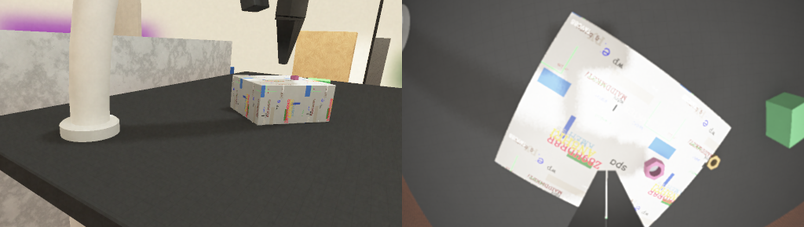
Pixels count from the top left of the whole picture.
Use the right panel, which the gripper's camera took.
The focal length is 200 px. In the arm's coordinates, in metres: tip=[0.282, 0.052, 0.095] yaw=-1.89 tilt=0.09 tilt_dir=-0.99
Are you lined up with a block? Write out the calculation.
Block: at (787, 119)
Where the gripper would land: (604, 154)
Error right in the picture ~ 0.258 m
Error up in the picture ~ 0.015 m
Picture right, in the arm's axes = (cos(yaw), sin(yaw)) = (cos(-1.89), sin(-1.89)) = (-0.314, -0.949)
Picture up, in the arm's axes = (-sin(yaw), cos(yaw)) = (0.949, -0.314)
Move = error right * picture right + error up * picture up = 0.258 * (-0.314, -0.949) + 0.015 * (0.949, -0.314) = (-0.067, -0.250) m
Goal = tip + move = (0.282, 0.052) + (-0.067, -0.250) = (0.215, -0.198) m
Distance to move = sqrt((-0.067)**2 + (-0.250)**2) = 0.259 m
Lined up (within 0.02 m)? 0.259 >= 0.02, so no
